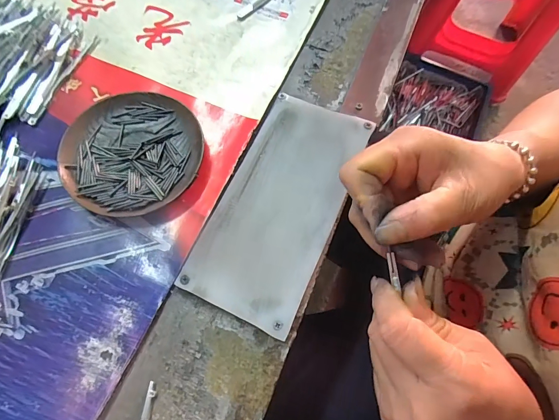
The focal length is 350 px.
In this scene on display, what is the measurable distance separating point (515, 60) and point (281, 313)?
3.445 ft

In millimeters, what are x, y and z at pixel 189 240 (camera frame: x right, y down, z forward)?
(-73, 25, 282)

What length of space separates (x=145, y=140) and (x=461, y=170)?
252 mm

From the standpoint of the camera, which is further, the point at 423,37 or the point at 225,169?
the point at 423,37

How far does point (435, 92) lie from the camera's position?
1.11m

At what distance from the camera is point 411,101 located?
3.565ft

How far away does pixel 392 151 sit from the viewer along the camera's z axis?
196 millimetres

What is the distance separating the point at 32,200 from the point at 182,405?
0.676ft

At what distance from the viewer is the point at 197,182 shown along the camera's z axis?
0.998 ft

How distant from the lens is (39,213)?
291 mm

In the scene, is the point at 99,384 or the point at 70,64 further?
the point at 70,64

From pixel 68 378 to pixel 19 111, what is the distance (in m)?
0.24

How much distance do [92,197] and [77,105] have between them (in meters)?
0.10

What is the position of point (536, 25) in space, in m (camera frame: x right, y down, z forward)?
(0.627, -0.449, 0.856)

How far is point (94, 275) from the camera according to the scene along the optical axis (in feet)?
0.90

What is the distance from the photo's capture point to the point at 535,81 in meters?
1.22

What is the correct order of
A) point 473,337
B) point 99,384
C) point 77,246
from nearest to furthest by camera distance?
point 473,337 < point 99,384 < point 77,246

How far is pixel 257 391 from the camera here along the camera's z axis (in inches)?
9.88

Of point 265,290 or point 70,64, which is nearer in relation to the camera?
point 265,290

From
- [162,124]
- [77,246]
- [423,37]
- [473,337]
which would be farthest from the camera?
[423,37]

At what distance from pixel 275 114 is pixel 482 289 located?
24.2cm

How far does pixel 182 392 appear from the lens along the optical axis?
9.82 inches

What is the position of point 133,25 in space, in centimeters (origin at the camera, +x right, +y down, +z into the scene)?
(-15.1, -19.0, 36.1)
